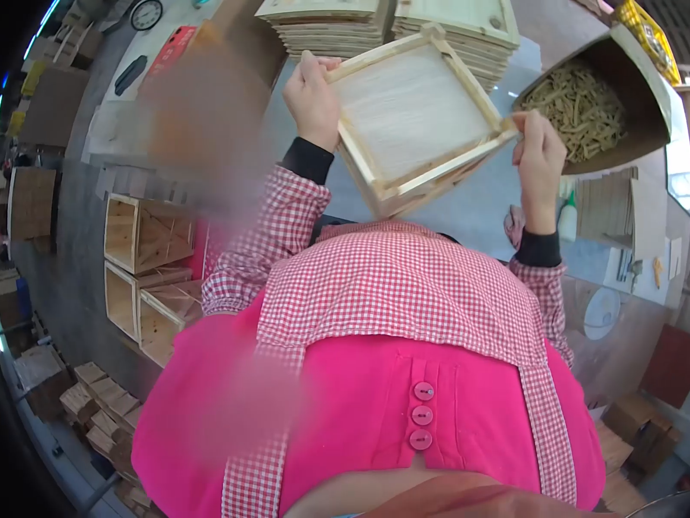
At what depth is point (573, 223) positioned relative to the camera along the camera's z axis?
53.7 centimetres

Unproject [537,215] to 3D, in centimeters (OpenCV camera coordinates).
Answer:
(22.7, -5.1, 25.3)

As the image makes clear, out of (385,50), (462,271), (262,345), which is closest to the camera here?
(262,345)

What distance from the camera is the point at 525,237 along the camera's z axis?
291 millimetres

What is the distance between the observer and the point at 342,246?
22.1 cm

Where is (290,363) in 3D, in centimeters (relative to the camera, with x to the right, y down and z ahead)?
(-3.5, 6.6, 15.7)

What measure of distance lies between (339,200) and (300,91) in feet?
1.10

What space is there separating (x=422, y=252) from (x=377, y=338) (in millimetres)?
93

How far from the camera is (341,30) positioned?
0.41 m

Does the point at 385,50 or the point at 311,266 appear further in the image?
the point at 385,50

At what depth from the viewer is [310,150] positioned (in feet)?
0.97

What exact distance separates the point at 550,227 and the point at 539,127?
4.90 inches

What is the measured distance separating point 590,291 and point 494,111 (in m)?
1.28

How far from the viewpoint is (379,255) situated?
20.9 cm

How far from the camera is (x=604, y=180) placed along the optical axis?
1.482 feet

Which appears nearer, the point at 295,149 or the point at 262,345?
the point at 262,345

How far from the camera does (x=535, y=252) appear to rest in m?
0.27

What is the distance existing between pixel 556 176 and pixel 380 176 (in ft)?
0.71

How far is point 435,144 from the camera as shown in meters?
0.30

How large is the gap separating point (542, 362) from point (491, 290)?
0.08 meters

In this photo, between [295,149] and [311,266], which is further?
[295,149]

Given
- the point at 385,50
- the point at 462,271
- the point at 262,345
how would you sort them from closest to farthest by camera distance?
the point at 262,345 → the point at 462,271 → the point at 385,50

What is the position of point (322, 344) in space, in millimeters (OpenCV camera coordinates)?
(-15, 54, 163)
